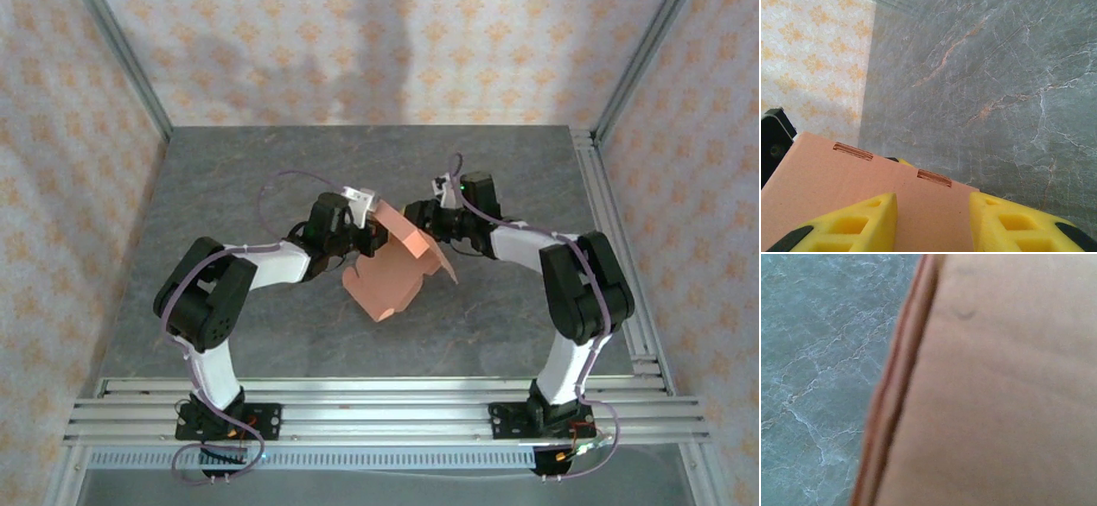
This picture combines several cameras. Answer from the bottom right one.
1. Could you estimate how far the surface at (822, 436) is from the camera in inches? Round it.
7 inches
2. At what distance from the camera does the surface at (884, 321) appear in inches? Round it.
10 inches
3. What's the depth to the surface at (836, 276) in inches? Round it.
10 inches
